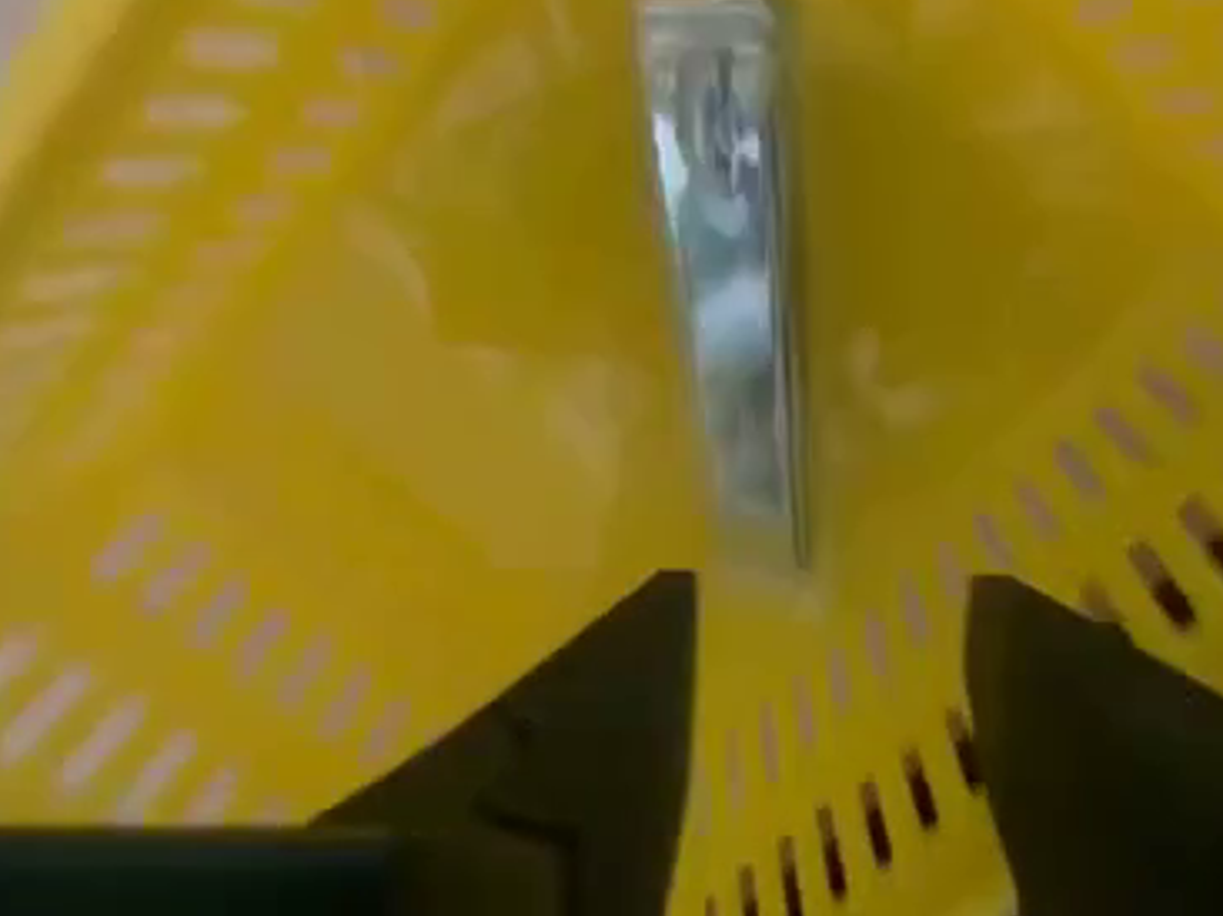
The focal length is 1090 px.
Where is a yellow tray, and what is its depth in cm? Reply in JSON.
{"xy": [128, 456], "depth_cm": 14.1}
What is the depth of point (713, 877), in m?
0.142
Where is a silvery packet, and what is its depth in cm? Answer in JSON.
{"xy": [730, 255], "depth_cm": 12.0}
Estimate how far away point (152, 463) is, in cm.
14.4
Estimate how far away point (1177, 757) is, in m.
0.067
